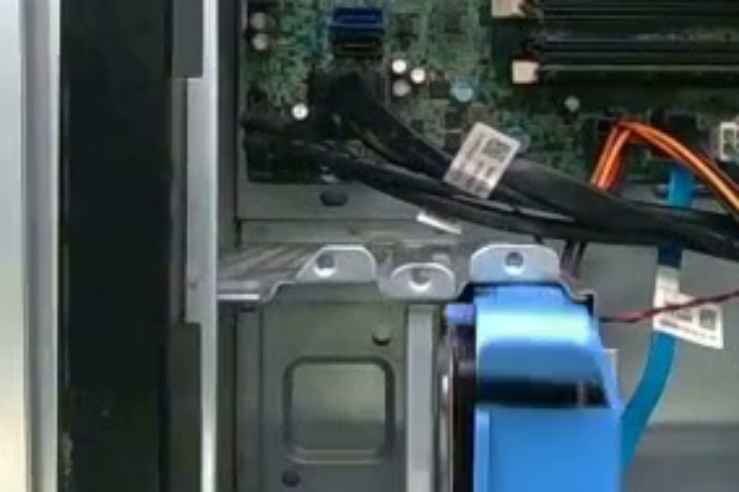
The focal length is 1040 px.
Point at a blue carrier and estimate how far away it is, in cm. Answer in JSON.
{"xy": [537, 428], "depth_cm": 14.8}
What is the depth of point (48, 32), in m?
0.361
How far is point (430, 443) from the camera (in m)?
0.202
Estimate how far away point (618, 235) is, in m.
0.289
